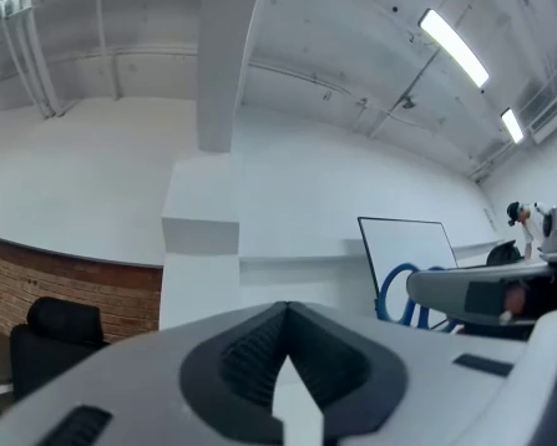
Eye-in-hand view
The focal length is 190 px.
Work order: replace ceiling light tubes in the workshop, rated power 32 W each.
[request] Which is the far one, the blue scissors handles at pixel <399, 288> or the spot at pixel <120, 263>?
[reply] blue scissors handles at pixel <399, 288>
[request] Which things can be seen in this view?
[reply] Blue looped handles, a whiteboard-like panel, a black chair back, a brick wall section, ceiling lights and dark gripper parts are in view.
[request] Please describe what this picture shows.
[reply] The picture shows a low, upward-tilted view over a pale surface with dark gripper parts in the foreground, blue looped handles to the right, and a white-walled room with ceiling lights behind.
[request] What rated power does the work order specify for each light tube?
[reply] The work order specifies a rated power of 32 W for each tube.
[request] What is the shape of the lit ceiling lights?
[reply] Long and rectangular.
